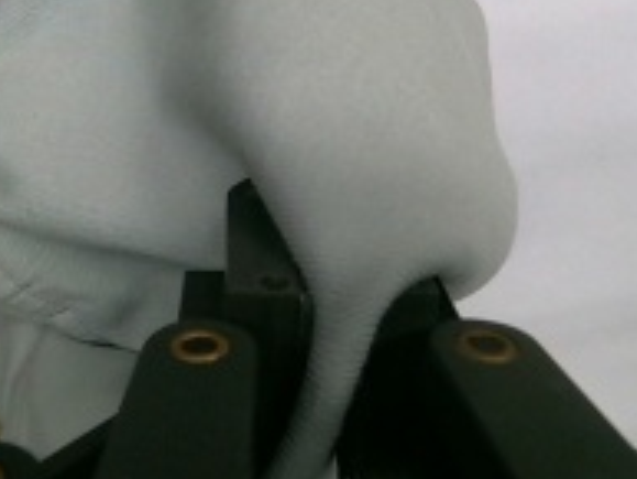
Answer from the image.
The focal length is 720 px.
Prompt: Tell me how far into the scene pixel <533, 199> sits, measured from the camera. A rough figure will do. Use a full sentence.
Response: Seen from the camera, pixel <533, 199> lies at a depth of 46 cm.

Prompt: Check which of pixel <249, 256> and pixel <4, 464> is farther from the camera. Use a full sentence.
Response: Of pixel <249, 256> and pixel <4, 464>, the more remote from the camera is pixel <249, 256>.

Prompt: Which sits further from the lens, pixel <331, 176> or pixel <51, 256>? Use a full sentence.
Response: Measured from the camera, the farther of pixel <51, 256> and pixel <331, 176> is pixel <51, 256>.

